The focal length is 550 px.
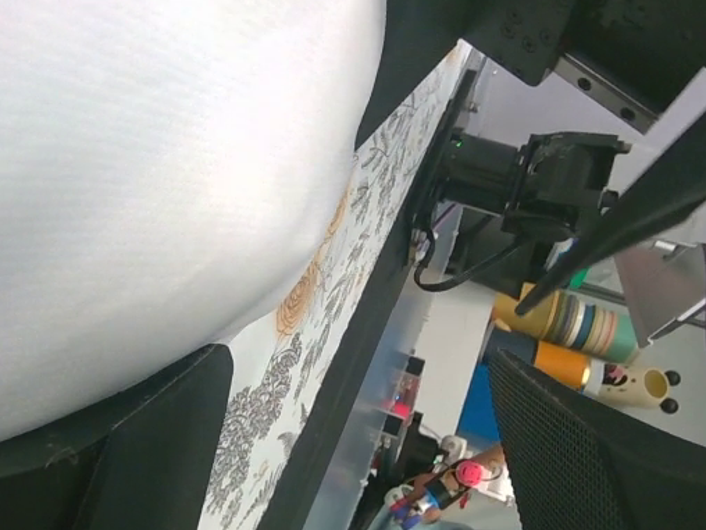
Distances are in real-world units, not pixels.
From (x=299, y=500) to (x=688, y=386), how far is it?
3.196 m

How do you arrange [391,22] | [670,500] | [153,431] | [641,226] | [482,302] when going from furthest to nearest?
[482,302], [391,22], [641,226], [153,431], [670,500]

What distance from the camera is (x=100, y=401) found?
0.330 ft

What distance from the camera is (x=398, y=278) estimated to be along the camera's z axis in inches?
18.67

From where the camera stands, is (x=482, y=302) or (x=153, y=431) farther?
(x=482, y=302)

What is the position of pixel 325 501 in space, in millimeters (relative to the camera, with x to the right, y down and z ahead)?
(-24, 209, 473)

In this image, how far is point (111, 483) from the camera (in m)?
0.081

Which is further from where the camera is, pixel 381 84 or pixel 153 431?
pixel 381 84

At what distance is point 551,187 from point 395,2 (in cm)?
29.1

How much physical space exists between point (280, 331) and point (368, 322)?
195 mm

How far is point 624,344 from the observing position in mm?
2870

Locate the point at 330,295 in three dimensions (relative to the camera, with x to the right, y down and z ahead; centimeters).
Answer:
(-1.1, 1.6, 27.4)

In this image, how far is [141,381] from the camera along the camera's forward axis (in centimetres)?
11.1

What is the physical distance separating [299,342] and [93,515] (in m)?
0.173

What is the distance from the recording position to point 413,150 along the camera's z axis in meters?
0.373

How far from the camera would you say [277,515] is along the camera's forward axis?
1.003 ft

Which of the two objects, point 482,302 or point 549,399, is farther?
point 482,302

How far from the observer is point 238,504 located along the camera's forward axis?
0.230 metres

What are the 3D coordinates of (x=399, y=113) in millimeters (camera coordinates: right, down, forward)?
(25, -82, 299)

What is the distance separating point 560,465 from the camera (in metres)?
0.092

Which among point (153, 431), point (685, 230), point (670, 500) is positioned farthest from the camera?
point (685, 230)

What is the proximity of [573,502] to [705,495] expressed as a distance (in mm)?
37

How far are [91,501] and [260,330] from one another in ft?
0.396
